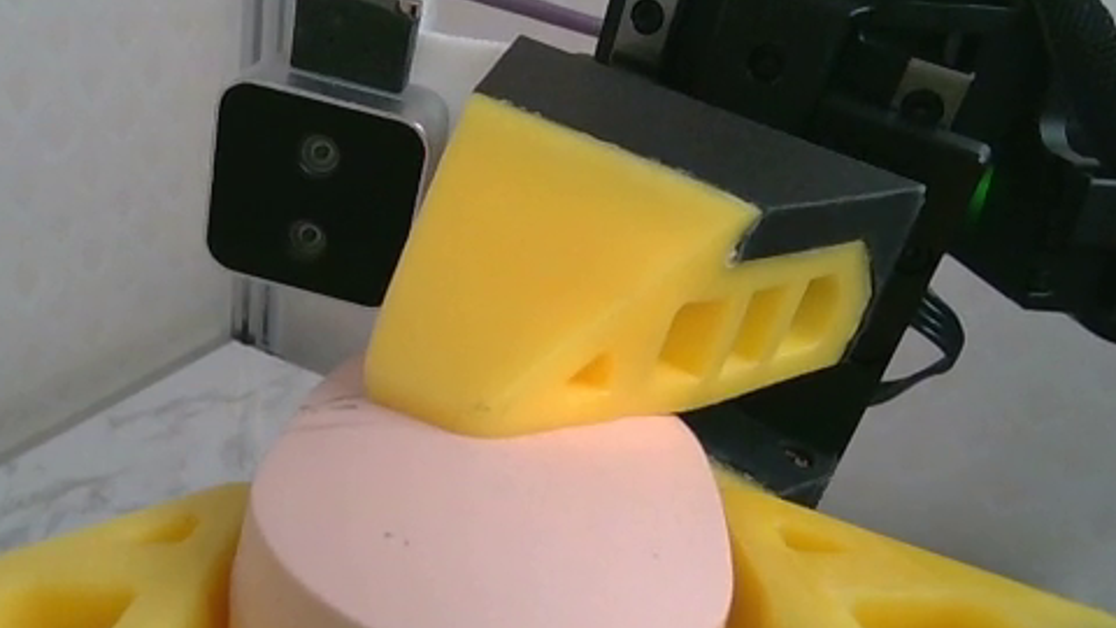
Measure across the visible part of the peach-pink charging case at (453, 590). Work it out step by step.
Physical size ~ 3.6 cm
Edge pixels: (231, 590), (731, 590)
Apparent size = 731 - 231 = 500 px
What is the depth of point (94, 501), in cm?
63.8
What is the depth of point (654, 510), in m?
0.071
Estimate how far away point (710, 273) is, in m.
0.088
